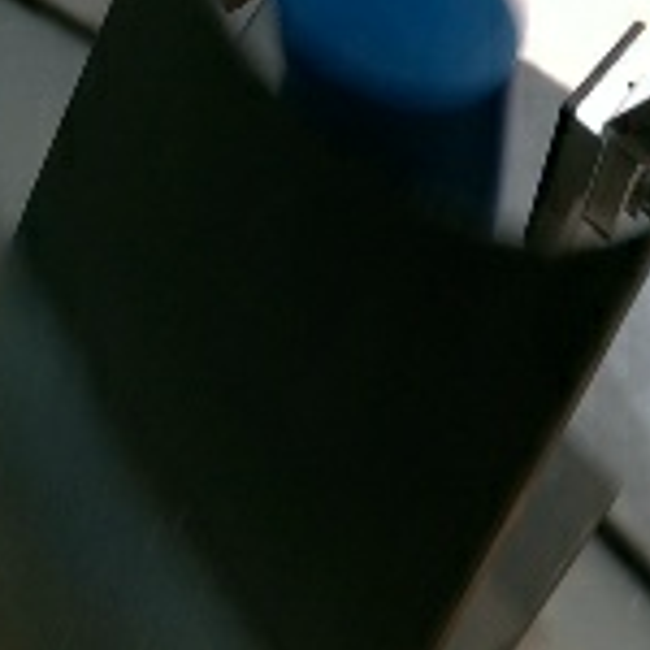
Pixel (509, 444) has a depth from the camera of 0.096 m.
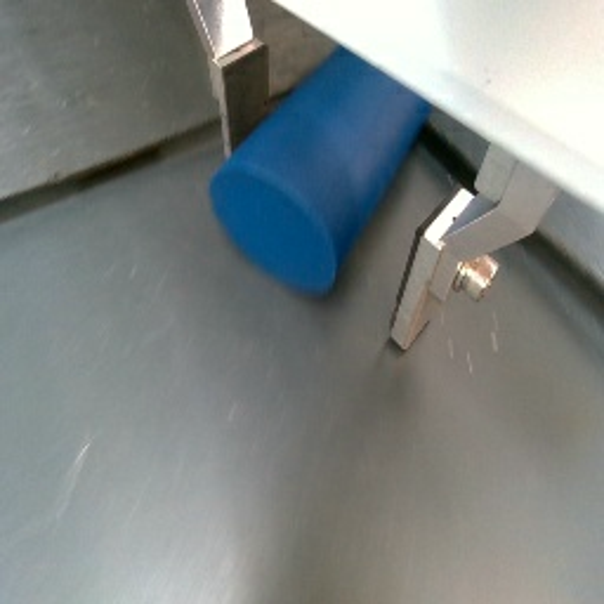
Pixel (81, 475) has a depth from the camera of 0.104 m.
